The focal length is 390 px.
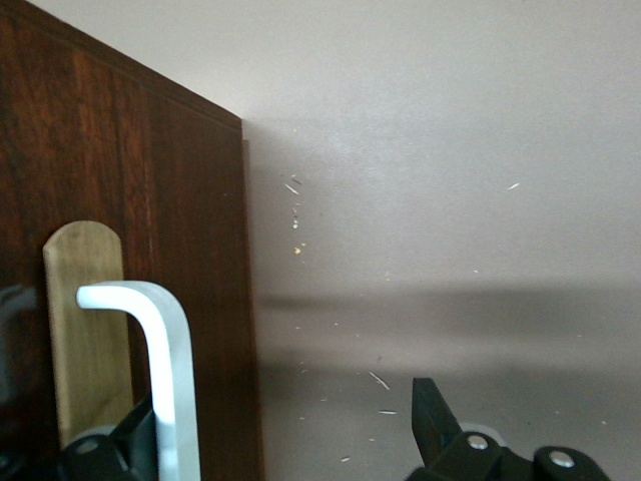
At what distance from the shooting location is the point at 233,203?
10.02 inches

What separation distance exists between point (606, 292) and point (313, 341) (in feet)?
0.600

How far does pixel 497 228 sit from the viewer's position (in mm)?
237

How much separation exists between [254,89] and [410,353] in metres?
0.208

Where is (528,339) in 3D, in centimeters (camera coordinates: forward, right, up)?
(23.7, 12.6, -5.8)

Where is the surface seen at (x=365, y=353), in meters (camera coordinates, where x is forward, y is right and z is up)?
(0.263, 0.028, -0.073)

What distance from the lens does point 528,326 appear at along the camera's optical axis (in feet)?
0.777

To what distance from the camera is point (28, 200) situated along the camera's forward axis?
12.0cm

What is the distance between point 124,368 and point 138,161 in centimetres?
8.6

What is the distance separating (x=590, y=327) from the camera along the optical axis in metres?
0.229

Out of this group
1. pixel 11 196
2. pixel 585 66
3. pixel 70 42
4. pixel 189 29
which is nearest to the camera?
pixel 11 196

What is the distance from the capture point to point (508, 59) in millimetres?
230

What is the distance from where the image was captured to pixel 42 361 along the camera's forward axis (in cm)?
12.1

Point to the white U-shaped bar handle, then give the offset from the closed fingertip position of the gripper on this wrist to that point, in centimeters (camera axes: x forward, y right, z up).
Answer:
(165, 351), offset (-4.1, -4.0, 2.8)

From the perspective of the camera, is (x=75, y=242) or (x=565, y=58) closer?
(x=75, y=242)

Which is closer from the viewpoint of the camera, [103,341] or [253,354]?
[103,341]

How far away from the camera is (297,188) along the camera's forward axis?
0.266 meters

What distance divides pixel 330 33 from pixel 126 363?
0.227 metres
